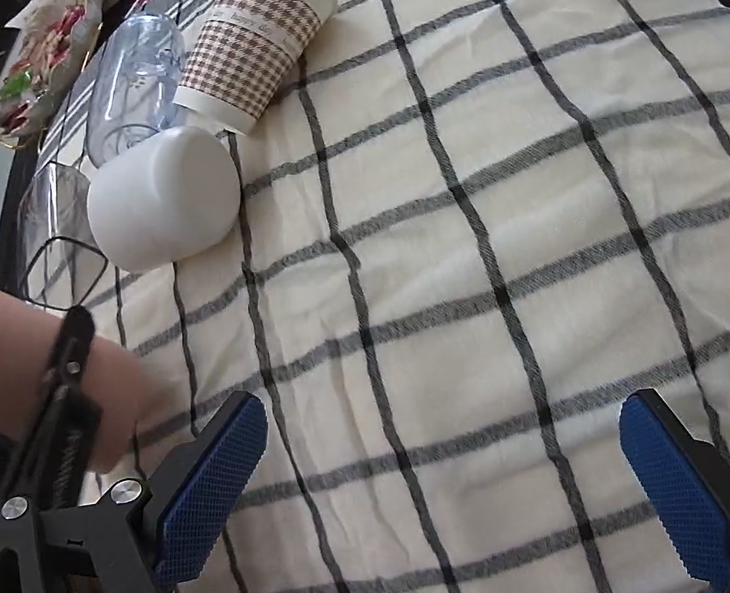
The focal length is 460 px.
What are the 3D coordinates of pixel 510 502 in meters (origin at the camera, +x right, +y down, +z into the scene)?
(0.051, 0.078, 0.151)

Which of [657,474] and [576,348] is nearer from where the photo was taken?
[657,474]

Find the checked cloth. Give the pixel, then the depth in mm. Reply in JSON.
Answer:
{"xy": [511, 204], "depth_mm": 174}

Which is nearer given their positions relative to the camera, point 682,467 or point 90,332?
point 682,467

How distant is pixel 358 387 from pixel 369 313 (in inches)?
1.23

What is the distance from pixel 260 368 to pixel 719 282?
199 mm

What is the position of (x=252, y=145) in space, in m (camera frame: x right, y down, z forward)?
(-0.066, -0.084, 0.244)

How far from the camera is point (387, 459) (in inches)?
6.88

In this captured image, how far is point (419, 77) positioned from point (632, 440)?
0.19 metres

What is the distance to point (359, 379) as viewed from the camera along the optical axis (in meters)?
0.19

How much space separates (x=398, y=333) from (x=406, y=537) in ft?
0.27

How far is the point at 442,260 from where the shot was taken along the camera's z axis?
0.18m

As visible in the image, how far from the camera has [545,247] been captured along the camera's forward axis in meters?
0.16

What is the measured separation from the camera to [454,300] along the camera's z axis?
0.578 ft

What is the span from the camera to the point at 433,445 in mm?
168

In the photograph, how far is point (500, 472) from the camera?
0.510 feet

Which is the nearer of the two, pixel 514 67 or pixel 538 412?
pixel 538 412

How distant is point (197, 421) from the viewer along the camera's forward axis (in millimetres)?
221
